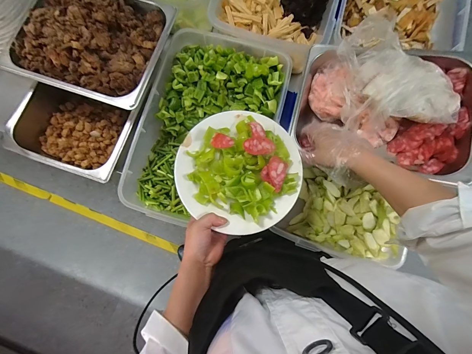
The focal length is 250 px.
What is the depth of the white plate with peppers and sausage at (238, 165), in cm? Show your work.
Opposite edges: (174, 173), (302, 173)
Physical span ≈ 22.0 cm
Span in the image = 302 - 174 = 128 px
Depth = focal length × physical span / span in the image = 250 × 22.0 / 128 = 43.0 cm
